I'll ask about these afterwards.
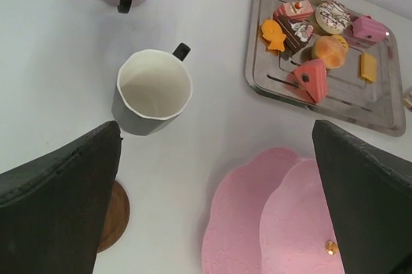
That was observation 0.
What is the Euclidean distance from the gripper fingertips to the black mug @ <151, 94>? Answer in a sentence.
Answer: The distance separating the black mug @ <151, 94> from the fingertips is 322 millimeters.
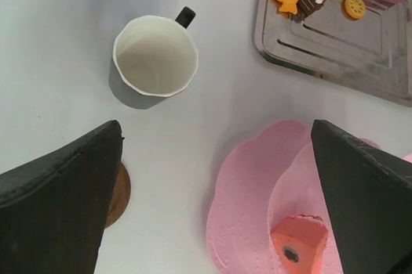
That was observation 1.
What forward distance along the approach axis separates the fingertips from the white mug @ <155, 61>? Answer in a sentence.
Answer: The approach-axis offset between the TCP and the white mug @ <155, 61> is 202 millimeters.
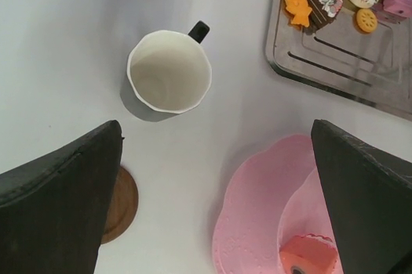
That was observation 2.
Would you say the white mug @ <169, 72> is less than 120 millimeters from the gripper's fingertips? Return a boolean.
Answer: False
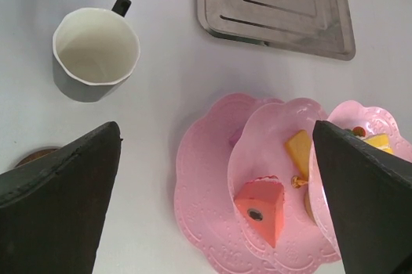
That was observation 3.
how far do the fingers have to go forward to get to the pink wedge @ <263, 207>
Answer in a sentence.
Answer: Only counting the approach direction, the pink wedge @ <263, 207> is forward of the fingertip plane by 40 millimeters.
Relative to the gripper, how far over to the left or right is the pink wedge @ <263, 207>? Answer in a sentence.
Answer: To line the gripper up with the pink wedge @ <263, 207>, it needs to move 44 millimeters to the right.
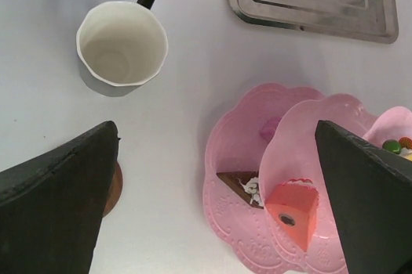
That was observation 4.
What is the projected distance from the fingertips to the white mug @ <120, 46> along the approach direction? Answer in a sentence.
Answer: Counting only the direction the gripper points, the white mug @ <120, 46> is ahead of the jaw tips by 210 millimeters.
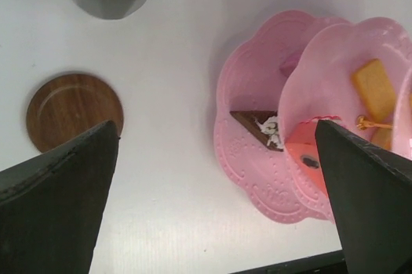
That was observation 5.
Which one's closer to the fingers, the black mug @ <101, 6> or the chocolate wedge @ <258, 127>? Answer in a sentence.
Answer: Of the black mug @ <101, 6> and the chocolate wedge @ <258, 127>, the one closer to the gripper's fingertips is the black mug.
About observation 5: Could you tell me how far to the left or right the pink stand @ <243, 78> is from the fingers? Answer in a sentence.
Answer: The off-center distance of the pink stand @ <243, 78> from the gripper centerline is 28 millimeters to the right.
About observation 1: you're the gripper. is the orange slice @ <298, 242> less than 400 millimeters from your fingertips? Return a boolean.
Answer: True
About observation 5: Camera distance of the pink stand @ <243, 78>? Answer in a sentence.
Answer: Judging by eye, the pink stand @ <243, 78> is 392 millimeters from the camera.
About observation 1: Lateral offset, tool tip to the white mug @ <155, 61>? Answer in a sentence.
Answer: The horizontal offset in the image from the tool tip to the white mug @ <155, 61> is 76 millimeters to the left.
